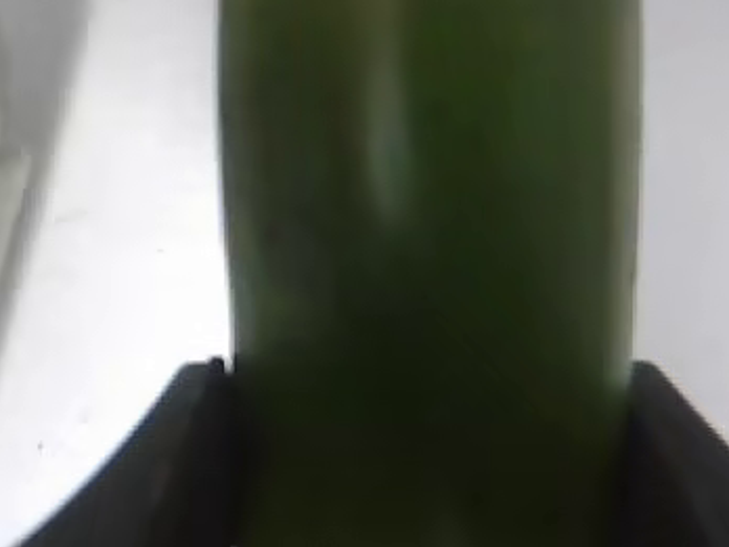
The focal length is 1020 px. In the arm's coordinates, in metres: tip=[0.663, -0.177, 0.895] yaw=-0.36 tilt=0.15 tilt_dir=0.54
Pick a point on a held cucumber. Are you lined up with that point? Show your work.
Held cucumber: pixel (426, 130)
Where the gripper would land: (418, 433)
Gap right in the picture ≈ -0.002 m
Gap up in the picture ≈ 0.042 m
Picture right, in the arm's axes = (cos(yaw), sin(yaw)) = (cos(-0.36), sin(-0.36)) = (0.936, -0.352)
Picture up, in the arm's axes = (-sin(yaw), cos(yaw)) = (0.352, 0.936)
Move = gap right · picture right + gap up · picture up = -0.002 · (0.936, -0.352) + 0.042 · (0.352, 0.936) = (0.013, 0.040) m
Goal = tip + move = (0.663, -0.177) + (0.013, 0.040) = (0.676, -0.137) m
Distance to move = √(0.013² + 0.040²) = 0.042 m
Lined up (within 0.02 m)? 0.042 ≥ 0.02, so no
